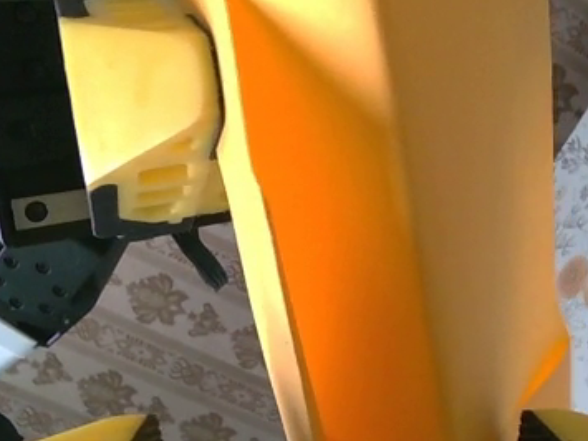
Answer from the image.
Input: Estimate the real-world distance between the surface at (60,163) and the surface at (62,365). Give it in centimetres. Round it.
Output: Around 66 cm, point to point.
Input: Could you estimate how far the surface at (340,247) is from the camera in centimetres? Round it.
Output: The camera is 8 cm from the surface at (340,247).
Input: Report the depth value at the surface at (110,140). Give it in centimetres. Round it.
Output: Roughly 12 cm.
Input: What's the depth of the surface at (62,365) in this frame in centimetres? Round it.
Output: That's 78 cm.
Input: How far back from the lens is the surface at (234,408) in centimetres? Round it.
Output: Around 82 cm.
